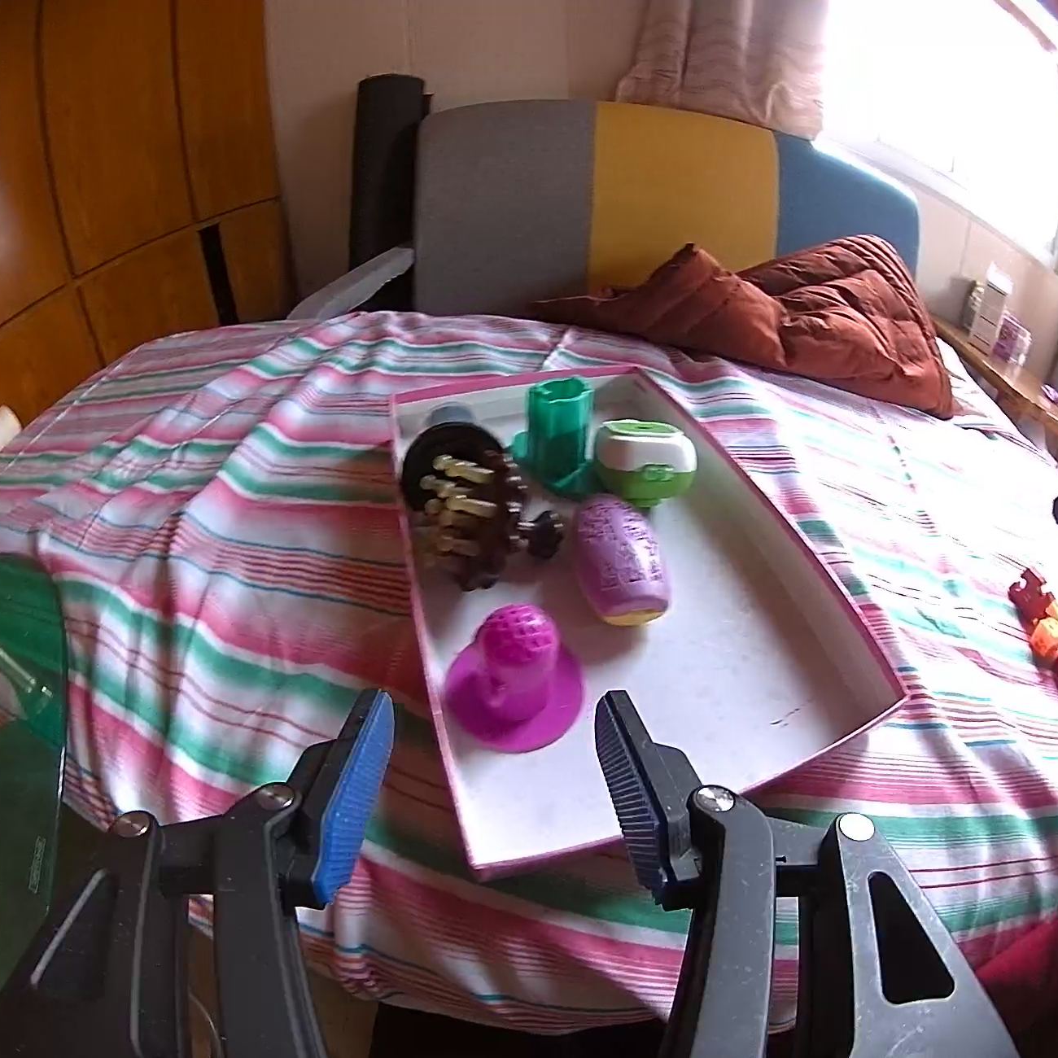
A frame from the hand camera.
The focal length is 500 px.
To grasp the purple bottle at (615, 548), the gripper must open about 3.9 cm.
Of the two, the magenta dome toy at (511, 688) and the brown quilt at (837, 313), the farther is the brown quilt.
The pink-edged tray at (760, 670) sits 20.1 cm from the camera.
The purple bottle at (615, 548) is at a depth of 21.8 cm.
